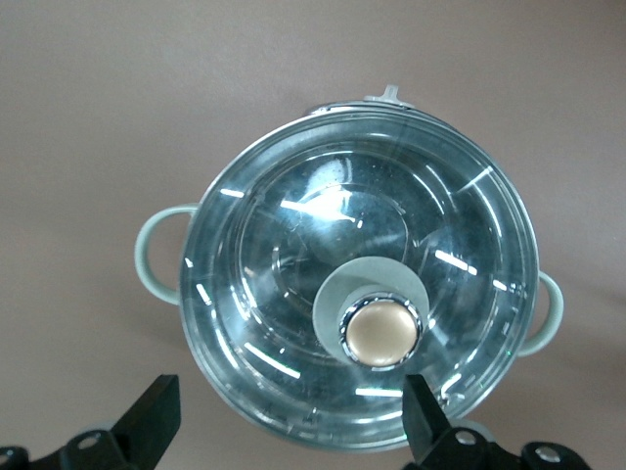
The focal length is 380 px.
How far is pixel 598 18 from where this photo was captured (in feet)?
1.138

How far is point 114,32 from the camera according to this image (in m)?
0.334

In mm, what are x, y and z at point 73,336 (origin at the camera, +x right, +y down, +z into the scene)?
(-253, 101, 393)

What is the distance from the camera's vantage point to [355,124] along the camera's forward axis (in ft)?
0.749

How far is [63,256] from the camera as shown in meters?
0.374

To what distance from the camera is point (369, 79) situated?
1.151 feet

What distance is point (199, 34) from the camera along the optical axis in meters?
0.337

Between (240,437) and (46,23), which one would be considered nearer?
(46,23)

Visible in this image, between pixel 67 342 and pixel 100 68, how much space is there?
0.276 m

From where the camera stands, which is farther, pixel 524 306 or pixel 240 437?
pixel 240 437

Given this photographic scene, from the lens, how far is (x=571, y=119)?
36.5 cm

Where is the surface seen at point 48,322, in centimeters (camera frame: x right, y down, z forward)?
(-27.7, 8.6, 38.8)

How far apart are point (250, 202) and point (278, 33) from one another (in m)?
0.188

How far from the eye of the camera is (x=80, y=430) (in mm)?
415

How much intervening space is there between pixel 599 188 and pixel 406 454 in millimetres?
359

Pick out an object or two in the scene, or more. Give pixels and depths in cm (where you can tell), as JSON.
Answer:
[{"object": "glass lid", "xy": [294, 246]}, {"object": "tan knob", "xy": [381, 334], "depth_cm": 19.3}]

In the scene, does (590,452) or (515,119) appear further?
(590,452)

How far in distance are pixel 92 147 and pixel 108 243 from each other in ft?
0.304
